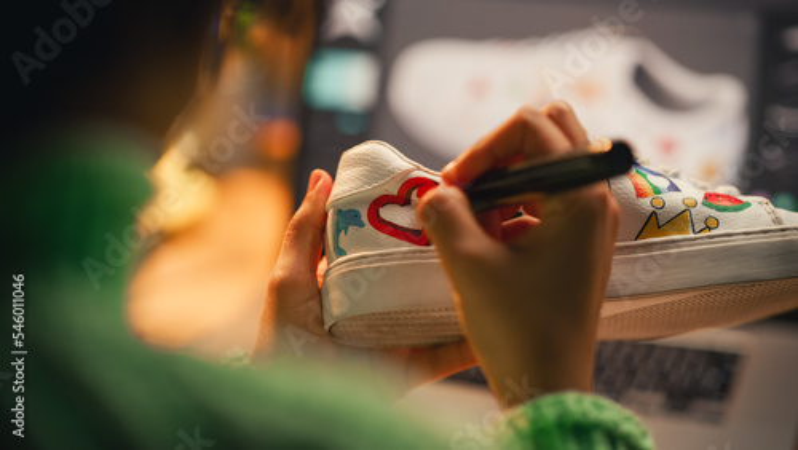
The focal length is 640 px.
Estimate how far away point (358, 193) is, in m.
0.366
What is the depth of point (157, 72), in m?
0.256
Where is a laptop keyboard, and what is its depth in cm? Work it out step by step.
Pixel: (661, 380)
Opposite edges: (450, 377), (731, 383)
Size in pixels = sqrt((731 - 450)^2 + (383 - 377)^2) = 281 px
True size: about 24.0 cm
Depth = focal length * true size / size in pixels = 640 * 24.0 / 281 = 54.7 cm
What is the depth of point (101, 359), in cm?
20.1
